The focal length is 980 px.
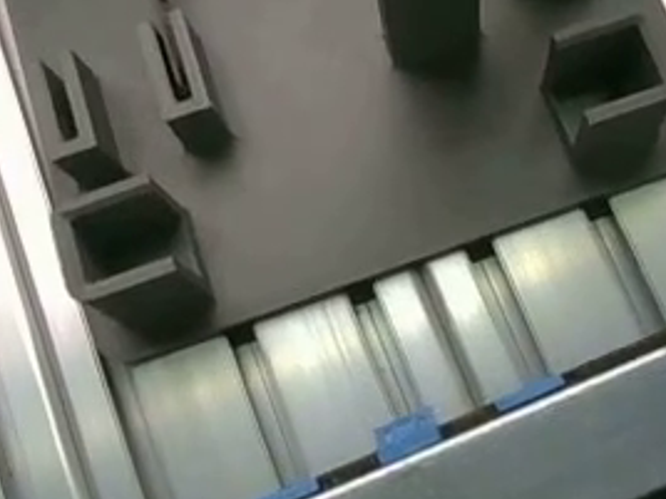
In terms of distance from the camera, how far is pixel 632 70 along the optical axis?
0.290 metres

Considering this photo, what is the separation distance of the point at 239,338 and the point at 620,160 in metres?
0.134

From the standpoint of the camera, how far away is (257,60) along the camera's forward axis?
338mm

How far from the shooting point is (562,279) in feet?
1.002

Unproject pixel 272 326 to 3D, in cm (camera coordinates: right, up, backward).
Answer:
(-1.9, -2.5, -31.8)

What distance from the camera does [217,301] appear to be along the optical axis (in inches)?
12.53

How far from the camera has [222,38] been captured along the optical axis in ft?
1.122

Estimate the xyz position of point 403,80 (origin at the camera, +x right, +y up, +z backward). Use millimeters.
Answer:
(24, 57, -328)

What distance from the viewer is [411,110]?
0.325 meters

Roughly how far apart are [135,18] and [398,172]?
0.110m

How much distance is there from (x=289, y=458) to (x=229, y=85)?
0.126 metres

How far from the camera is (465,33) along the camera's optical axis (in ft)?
1.042

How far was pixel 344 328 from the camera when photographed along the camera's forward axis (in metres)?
0.314

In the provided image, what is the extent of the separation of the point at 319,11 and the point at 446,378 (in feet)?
0.438

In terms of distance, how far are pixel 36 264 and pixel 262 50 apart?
0.104m

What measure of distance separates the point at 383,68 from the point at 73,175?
0.106 m

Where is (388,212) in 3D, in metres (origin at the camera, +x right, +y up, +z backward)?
(0.019, 0.012, -0.317)

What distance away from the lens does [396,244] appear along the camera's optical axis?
314 mm
